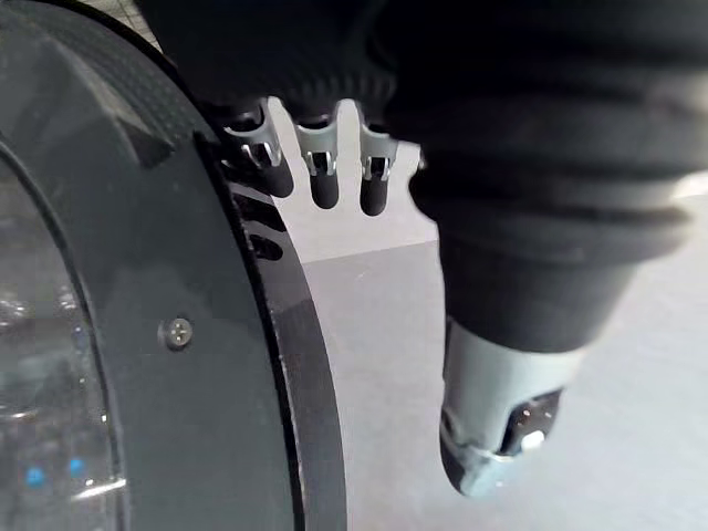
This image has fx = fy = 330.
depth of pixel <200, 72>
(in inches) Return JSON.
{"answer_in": 2.5}
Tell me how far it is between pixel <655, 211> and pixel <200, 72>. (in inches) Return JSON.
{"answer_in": 3.0}
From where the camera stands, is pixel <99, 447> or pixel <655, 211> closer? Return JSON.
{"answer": "pixel <655, 211>"}
